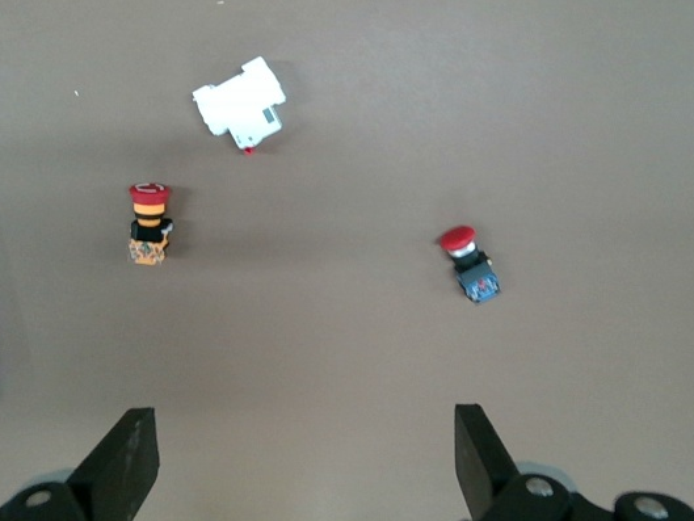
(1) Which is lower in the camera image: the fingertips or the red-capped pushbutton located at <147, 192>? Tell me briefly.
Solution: In the camera image, the fingertips appear lower than the red-capped pushbutton located at <147, 192>.
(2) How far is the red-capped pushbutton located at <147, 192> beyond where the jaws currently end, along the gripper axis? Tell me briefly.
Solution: Approx. 33.9cm.
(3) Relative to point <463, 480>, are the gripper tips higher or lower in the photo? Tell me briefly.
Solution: The gripper tips are higher in the photo.
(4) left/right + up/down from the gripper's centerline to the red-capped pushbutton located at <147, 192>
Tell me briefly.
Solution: Adjust 17.2cm to the left and 5.8cm up.
